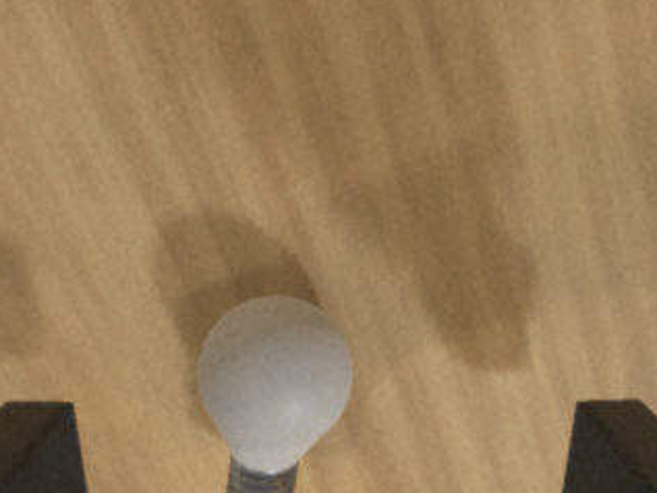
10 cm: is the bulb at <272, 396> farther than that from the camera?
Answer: nope
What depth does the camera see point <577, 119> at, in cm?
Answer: 9.9 cm
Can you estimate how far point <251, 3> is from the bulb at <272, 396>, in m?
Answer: 0.058 m
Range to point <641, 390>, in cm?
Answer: 11.2 cm
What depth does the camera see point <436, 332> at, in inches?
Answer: 4.3 in
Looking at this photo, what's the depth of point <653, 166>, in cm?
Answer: 10.1 cm
